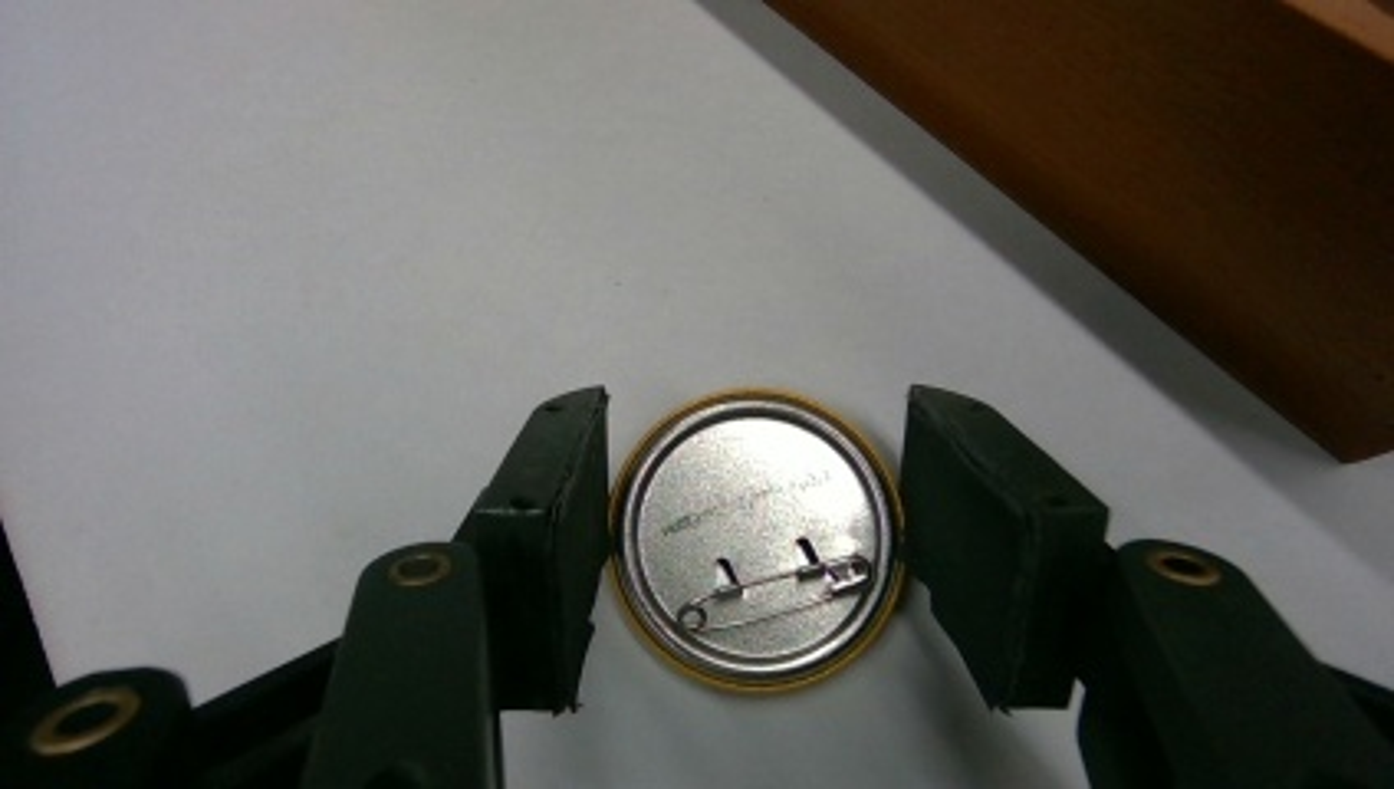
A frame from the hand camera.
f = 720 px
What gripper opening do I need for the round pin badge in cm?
around 3.5cm

